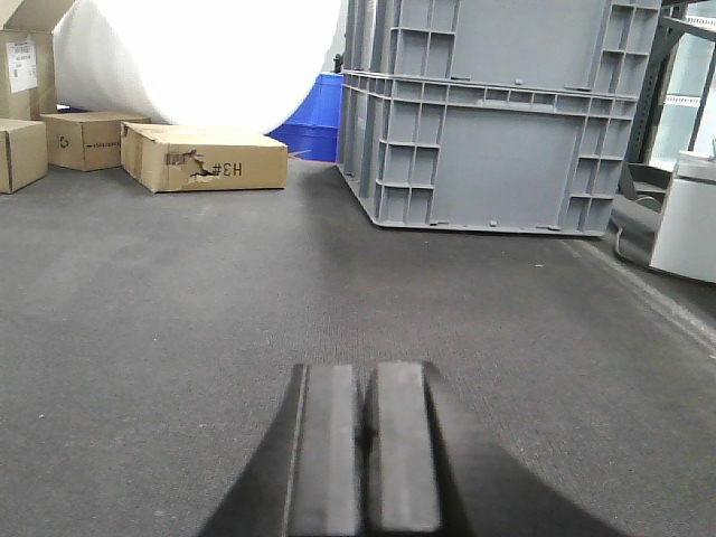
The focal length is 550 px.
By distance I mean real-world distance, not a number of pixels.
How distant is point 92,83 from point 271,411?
109.9 centimetres

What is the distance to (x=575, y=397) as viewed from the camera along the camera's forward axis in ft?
1.51

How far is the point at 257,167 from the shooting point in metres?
1.07

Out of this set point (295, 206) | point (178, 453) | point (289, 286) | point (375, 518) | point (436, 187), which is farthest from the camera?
point (295, 206)

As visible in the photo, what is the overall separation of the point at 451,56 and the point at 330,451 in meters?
0.80

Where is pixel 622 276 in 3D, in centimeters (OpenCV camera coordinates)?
(36.6, 3.7, 76.7)

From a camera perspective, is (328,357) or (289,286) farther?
(289,286)

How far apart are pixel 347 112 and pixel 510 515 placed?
4.304ft

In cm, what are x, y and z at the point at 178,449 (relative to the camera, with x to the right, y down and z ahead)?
(-11.4, 12.8, 35.6)

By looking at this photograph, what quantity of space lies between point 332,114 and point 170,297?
122.5cm

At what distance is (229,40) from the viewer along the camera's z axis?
1267mm

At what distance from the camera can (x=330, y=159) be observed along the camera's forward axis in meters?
1.74

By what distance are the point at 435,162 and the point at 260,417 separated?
563mm

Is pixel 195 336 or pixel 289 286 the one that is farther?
pixel 289 286

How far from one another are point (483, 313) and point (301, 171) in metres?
0.79

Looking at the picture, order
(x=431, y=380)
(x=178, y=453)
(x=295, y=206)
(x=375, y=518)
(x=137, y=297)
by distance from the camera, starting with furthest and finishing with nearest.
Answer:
(x=295, y=206), (x=137, y=297), (x=178, y=453), (x=431, y=380), (x=375, y=518)

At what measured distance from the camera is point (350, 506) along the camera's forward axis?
7.3 cm

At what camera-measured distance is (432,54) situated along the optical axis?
0.81m

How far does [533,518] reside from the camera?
0.227ft

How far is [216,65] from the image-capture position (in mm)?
1259

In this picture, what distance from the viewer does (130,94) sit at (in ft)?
3.91

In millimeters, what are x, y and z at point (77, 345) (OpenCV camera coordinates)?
(-235, 81, 471)

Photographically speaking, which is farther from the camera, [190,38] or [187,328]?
[190,38]
